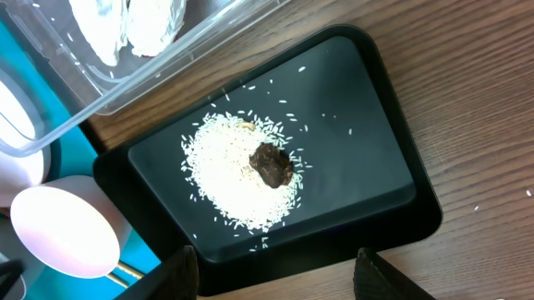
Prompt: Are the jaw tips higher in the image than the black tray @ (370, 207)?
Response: No.

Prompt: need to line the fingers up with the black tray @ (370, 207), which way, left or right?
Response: Right, as far as I can tell.

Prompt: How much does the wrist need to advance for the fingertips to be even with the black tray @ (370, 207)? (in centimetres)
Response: Approx. 17.0 centimetres.

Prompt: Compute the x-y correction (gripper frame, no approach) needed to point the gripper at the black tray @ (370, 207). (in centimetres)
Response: You'd move 9.2 centimetres to the right and 9.5 centimetres down.

